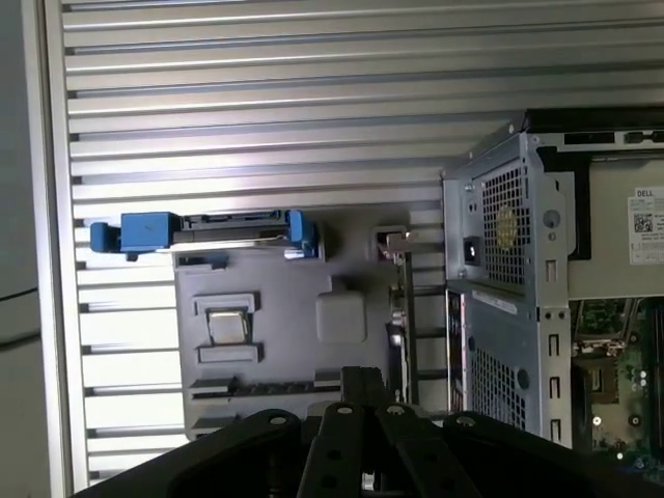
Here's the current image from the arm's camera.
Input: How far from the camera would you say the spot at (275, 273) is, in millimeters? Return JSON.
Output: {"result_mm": 370}
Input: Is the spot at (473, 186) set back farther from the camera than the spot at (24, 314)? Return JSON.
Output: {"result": false}
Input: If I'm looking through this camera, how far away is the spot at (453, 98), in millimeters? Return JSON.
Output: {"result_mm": 376}
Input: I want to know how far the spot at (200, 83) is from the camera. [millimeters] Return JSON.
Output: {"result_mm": 376}
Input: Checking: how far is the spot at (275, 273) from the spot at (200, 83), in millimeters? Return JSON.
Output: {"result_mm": 189}
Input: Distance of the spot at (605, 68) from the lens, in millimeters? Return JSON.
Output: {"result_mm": 375}
